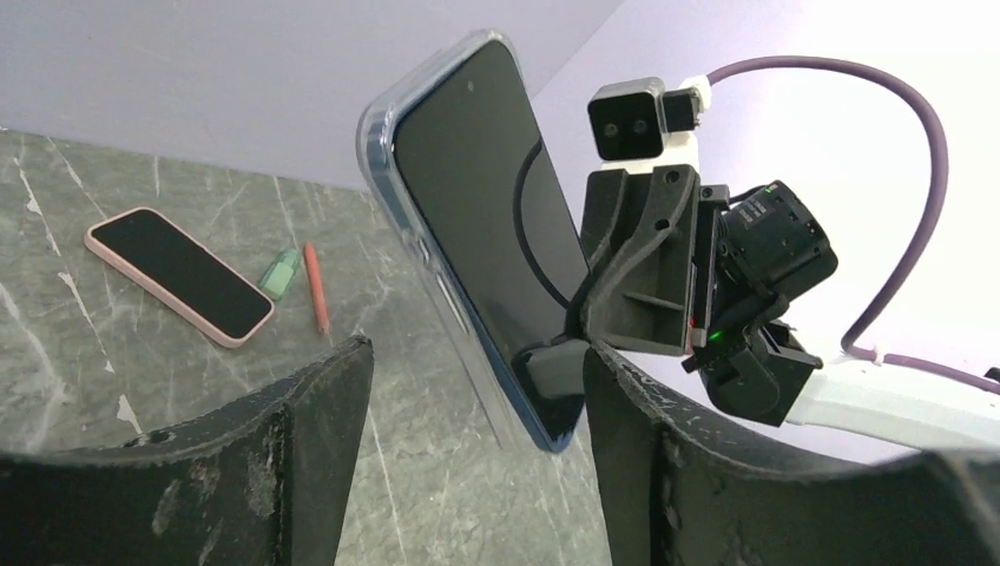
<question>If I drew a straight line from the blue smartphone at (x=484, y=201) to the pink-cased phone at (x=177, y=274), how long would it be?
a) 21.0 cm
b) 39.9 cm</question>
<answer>b</answer>
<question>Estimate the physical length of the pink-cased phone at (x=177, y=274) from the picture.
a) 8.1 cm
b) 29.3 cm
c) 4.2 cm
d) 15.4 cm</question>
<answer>d</answer>
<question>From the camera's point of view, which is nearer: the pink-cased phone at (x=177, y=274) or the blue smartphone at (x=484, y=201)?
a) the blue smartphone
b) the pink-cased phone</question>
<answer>a</answer>
